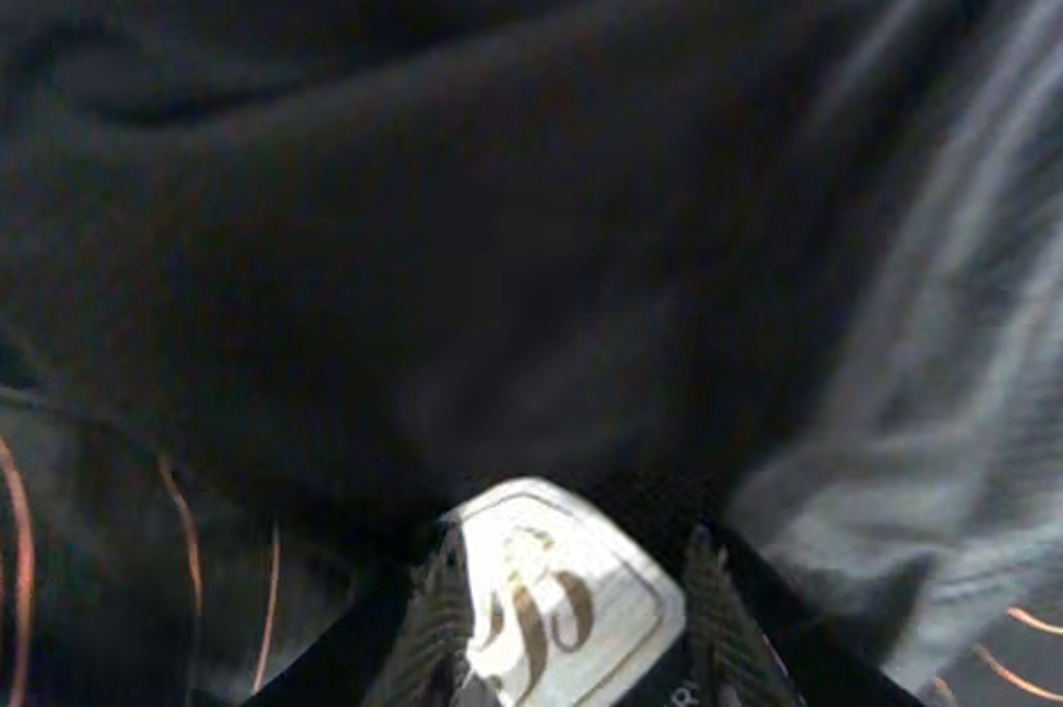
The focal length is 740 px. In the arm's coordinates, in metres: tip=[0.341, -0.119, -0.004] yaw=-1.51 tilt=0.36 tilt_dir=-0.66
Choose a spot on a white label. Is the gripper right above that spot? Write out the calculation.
White label: pixel (554, 606)
Where the gripper would land: (570, 558)
Gap right in the picture ≈ -0.002 m
Gap up in the picture ≈ -0.007 m
Picture right, in the arm's axes = (cos(yaw), sin(yaw)) = (cos(-1.51), sin(-1.51)) = (0.061, -0.998)
Picture up, in the arm's axes = (-sin(yaw), cos(yaw)) = (0.998, 0.061)
Move = gap right × picture right + gap up × picture up = -0.002 × (0.061, -0.998) + (-0.007) × (0.998, 0.061) = (-0.007, 0.002) m
New position = tip + move = (0.341, -0.119) + (-0.007, 0.002) = (0.334, -0.117) m
Distance to move = √((-0.007)² + 0.002²) = 0.007 m
Lined up (within 0.02 m)? 0.007 < 0.02, so yes
